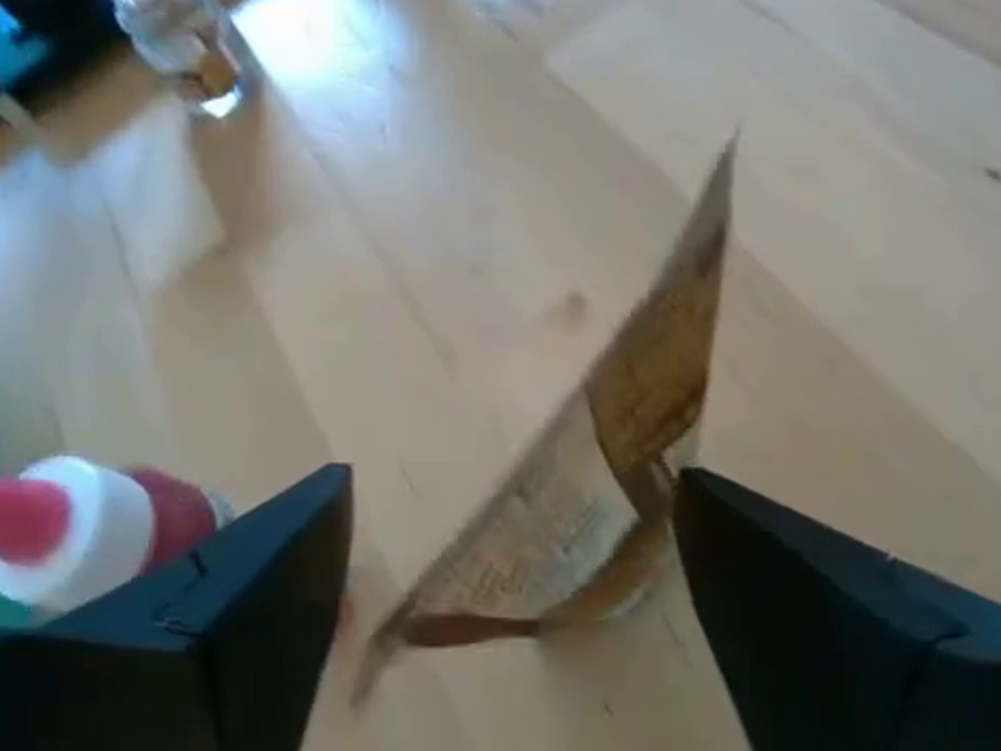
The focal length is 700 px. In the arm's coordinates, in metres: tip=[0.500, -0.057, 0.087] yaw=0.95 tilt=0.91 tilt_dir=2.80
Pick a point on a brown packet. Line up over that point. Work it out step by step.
Brown packet: at (554, 560)
Spot straight below the gripper: (525, 512)
Error right in the picture ≈ 0.001 m
Error up in the picture ≈ -0.004 m
Picture right, in the arm's axes = (cos(yaw), sin(yaw)) = (cos(0.95), sin(0.95)) = (0.582, 0.813)
Picture up, in the arm's axes = (-sin(yaw), cos(yaw)) = (-0.813, 0.582)
Move = error right · picture right + error up · picture up = 0.001 · (0.582, 0.813) + (-0.004) · (-0.813, 0.582) = (0.004, -0.002) m
Target = tip + move = (0.500, -0.057) + (0.004, -0.002) = (0.504, -0.059) m
Distance to move = √(0.004² + (-0.002)²) = 0.004 m
Already lined up (within 0.02 m)? 0.004 < 0.02, so yes
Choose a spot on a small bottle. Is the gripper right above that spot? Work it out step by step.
Small bottle: at (76, 526)
Spot straight below the gripper: (525, 512)
Error right in the picture ≈ -0.078 m
Error up in the picture ≈ 0.001 m
Picture right, in the arm's axes = (cos(yaw), sin(yaw)) = (cos(0.95), sin(0.95)) = (0.582, 0.813)
Picture up, in the arm's axes = (-sin(yaw), cos(yaw)) = (-0.813, 0.582)
Move = error right · picture right + error up · picture up = -0.078 · (0.582, 0.813) + 0.001 · (-0.813, 0.582) = (-0.046, -0.063) m
Target = tip + move = (0.500, -0.057) + (-0.046, -0.063) = (0.454, -0.120) m
Distance to move = √((-0.046)² + (-0.063)²) = 0.078 m
Lined up (within 0.02 m)? 0.078 ≥ 0.02, so no
